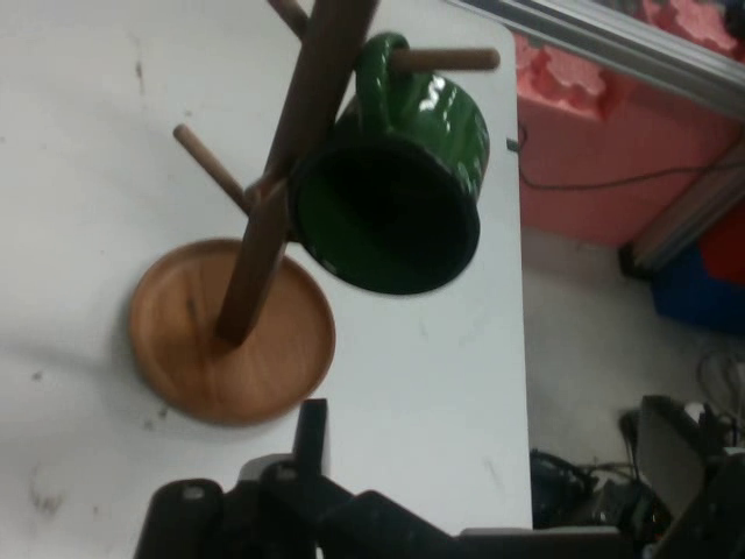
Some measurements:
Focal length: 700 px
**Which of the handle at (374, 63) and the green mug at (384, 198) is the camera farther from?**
the green mug

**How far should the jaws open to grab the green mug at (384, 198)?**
75 millimetres

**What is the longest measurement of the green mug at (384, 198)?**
106 millimetres

